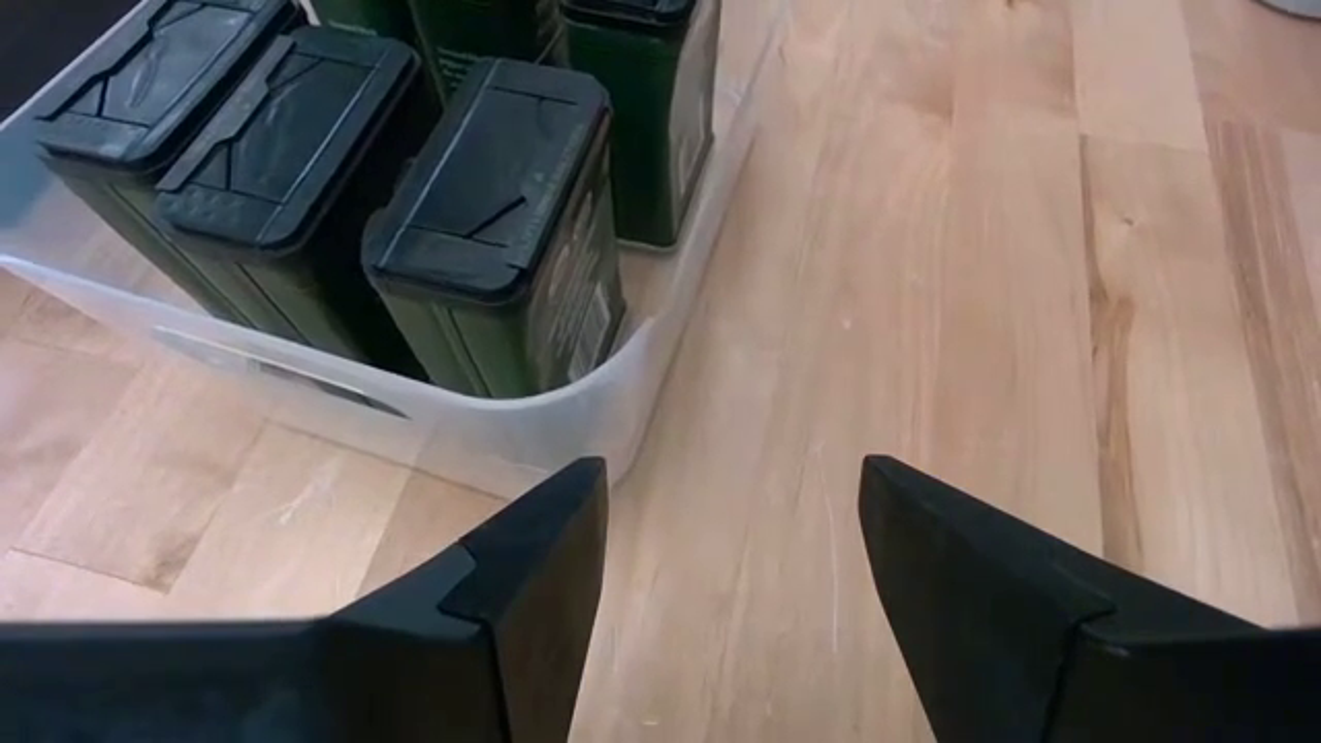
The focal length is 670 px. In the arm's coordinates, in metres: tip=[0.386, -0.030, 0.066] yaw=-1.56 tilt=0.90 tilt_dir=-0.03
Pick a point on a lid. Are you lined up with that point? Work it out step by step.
Lid: pixel (273, 153)
Going straight down, the gripper lands at: (695, 597)
Error right in the image ~ -0.083 m
Error up in the image ~ 0.060 m
Image right, in the arm's axes = (cos(yaw), sin(yaw)) = (cos(-1.56), sin(-1.56)) = (0.011, -1.000)
Image up, in the arm's axes = (-sin(yaw), cos(yaw)) = (1.000, 0.011)
Move = error right * image right + error up * image up = -0.083 * (0.011, -1.000) + 0.060 * (1.000, 0.011) = (0.059, 0.084) m
New position = tip + move = (0.386, -0.030) + (0.059, 0.084) = (0.445, 0.054) m
Length of the move = sqrt(0.059**2 + 0.084**2) = 0.103 m
Lined up (within 0.02 m)? 0.103 >= 0.02, so no
